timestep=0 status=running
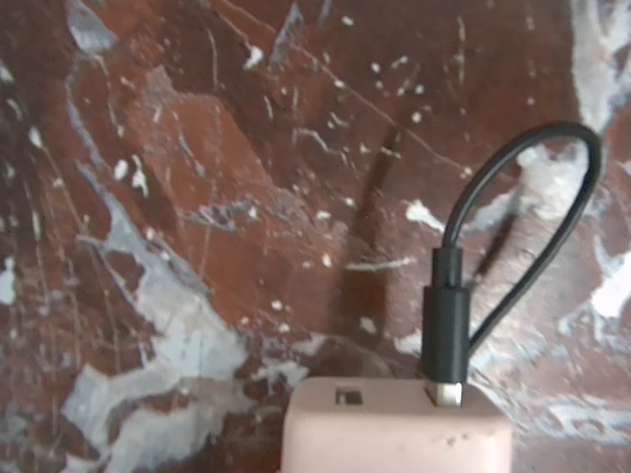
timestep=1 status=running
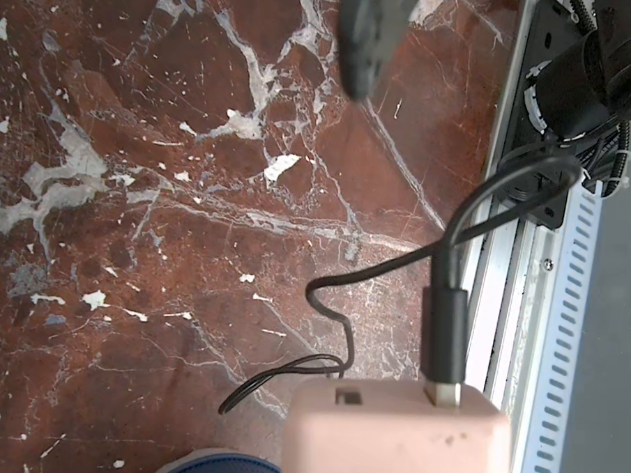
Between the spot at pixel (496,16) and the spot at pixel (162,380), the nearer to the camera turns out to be the spot at pixel (162,380).
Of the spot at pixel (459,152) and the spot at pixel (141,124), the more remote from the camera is the spot at pixel (459,152).
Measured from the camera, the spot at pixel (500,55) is 412 millimeters away.
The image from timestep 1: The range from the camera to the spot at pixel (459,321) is 82 millimeters.
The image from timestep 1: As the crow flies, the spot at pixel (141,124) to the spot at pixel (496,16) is 310 millimeters.
